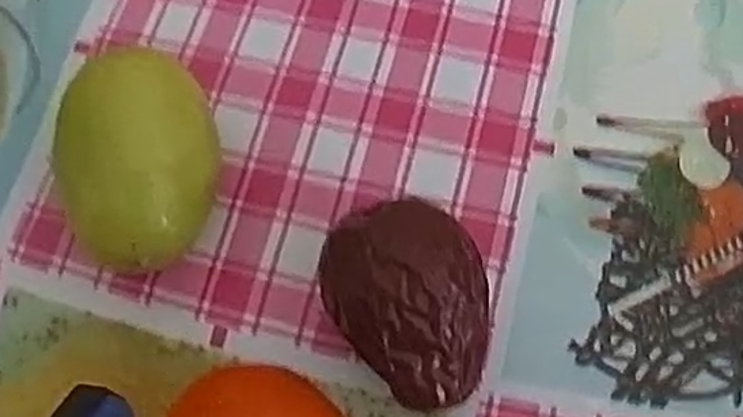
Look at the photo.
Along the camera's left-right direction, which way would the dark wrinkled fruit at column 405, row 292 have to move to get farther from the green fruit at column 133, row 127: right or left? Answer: right
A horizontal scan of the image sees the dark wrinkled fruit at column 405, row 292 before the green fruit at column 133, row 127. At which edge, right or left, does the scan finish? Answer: left
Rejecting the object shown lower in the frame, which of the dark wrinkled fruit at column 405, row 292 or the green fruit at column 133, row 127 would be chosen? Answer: the green fruit
